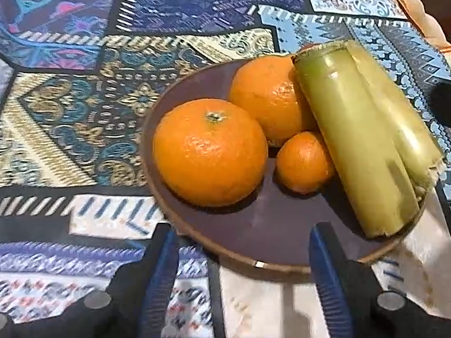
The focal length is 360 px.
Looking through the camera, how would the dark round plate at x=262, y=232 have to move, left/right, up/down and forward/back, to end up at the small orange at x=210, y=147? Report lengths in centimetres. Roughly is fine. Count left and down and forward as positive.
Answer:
[3, -5, -1]
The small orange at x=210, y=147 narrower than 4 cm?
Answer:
no
